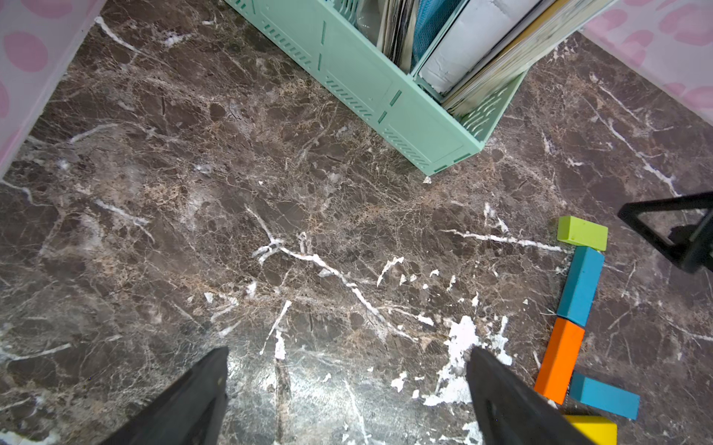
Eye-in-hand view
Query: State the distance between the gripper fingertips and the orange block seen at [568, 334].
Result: approx 347 millimetres
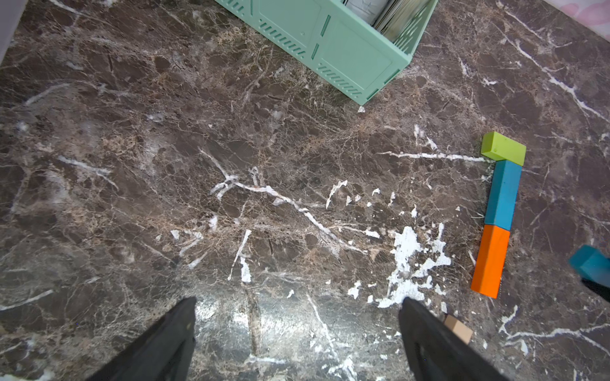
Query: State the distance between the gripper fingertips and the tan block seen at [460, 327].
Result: approx 311 millimetres
